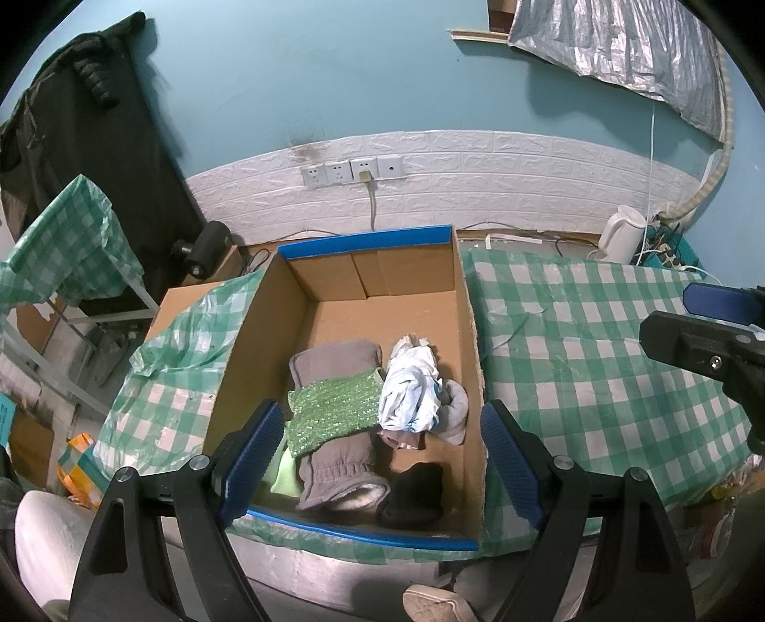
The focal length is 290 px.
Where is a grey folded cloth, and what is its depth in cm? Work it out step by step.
Position in the image: (335, 357)
Endpoints: (290, 371), (381, 349)
Size in the image = sqrt((381 - 290)**2 + (371 - 349)**2) = 94 px
Physical size ~ 11.3 cm
Depth = focal length * physical size / size in the image = 290 * 11.3 / 94 = 34.9 cm
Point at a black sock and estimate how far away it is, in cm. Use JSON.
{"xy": [414, 493], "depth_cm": 22.1}
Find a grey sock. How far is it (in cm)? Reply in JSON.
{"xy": [457, 407], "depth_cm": 24.5}
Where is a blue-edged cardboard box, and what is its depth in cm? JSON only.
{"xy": [335, 283], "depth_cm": 39.8}
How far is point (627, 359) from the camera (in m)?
0.312
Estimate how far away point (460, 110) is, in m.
0.657
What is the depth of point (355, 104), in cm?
67.4
